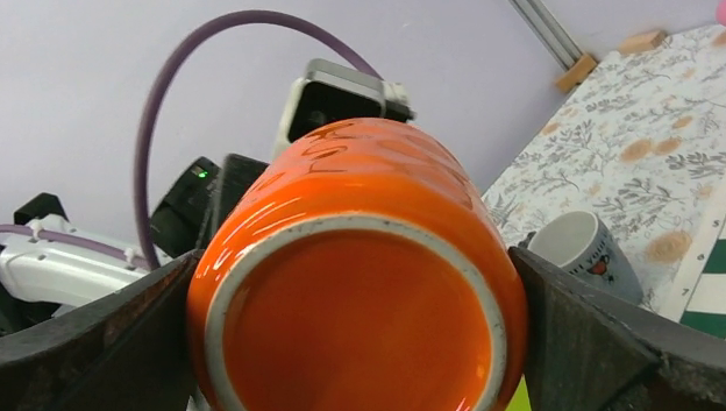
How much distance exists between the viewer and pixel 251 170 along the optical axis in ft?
0.741

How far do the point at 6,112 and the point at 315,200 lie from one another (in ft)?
2.621

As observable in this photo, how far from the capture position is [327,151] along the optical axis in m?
0.132

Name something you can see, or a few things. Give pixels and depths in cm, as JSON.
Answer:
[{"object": "cup", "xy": [357, 345], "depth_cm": 11.5}]

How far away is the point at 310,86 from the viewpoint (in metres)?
0.242

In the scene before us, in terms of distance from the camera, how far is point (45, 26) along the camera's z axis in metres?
0.715

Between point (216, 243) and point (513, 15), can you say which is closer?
point (216, 243)

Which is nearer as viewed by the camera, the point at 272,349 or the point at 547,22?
the point at 272,349

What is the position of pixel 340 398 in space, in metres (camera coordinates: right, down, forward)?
(-0.005, 0.046, 0.119)

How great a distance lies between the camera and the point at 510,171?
0.804 m

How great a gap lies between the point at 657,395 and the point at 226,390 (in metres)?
0.090

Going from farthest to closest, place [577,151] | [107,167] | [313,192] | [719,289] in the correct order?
[107,167] → [577,151] → [719,289] → [313,192]

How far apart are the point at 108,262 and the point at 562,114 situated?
27.60 inches

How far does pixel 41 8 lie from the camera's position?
712 mm

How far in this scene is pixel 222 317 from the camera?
11.2 cm

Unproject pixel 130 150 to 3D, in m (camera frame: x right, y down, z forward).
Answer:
(-0.354, -0.083, 0.761)

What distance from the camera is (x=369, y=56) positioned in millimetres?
842

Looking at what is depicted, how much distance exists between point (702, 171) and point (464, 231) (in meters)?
0.491
